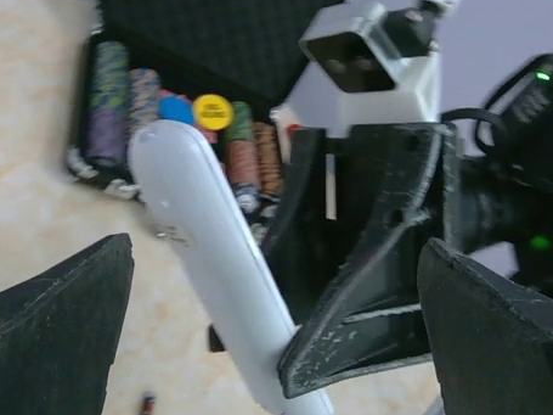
The spot at x=473, y=358 sits 10.7 cm from the camera.
The remote at pixel x=220, y=268 sits 18.6 cm from the camera.
The spot at x=405, y=57 sits 24.9 cm from the camera.
